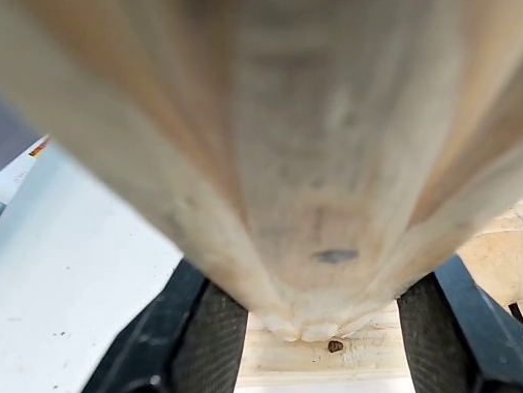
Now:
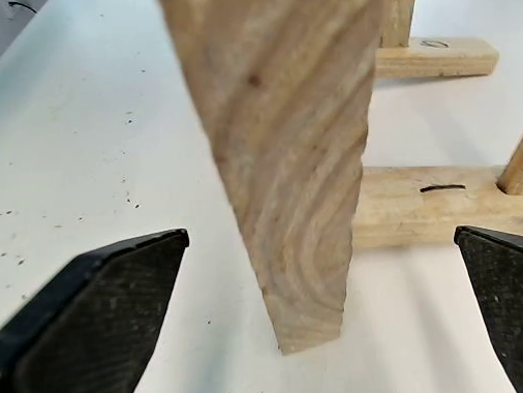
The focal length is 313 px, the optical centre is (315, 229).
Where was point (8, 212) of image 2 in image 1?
[59, 332]
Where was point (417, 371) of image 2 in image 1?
out of view
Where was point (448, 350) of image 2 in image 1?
out of view
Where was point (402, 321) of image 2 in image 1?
out of view
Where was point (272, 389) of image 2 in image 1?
out of view
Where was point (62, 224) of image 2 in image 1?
hidden
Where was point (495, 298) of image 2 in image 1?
on the gripper
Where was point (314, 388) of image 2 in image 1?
out of view
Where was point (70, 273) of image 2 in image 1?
on the gripper
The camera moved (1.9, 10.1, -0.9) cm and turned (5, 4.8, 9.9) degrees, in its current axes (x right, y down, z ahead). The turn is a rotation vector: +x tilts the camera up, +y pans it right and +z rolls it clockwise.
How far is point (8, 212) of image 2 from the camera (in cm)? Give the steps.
Same point in image 1: (59, 332)
Lens distortion: small
With the camera's turn undone = (59, 332) rotated by (-5, -4.8, -9.9) degrees = (27, 423)
Parallax in y = 423 - 212 = 211 px
Pixels from centre = 423 - 229 = 194 px
Depth = (focal length · move down - pixels from centre · move ahead) / parallax = (313 · 10.1 - 194 · (-0.9)) / 211 = (3161.3 - (-174.6)) / 211 = 3335.9 / 211 = 15.8 cm
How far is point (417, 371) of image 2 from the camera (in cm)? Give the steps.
Same point in image 1: out of view, so can't triangulate
Depth ≈ 12.3 cm
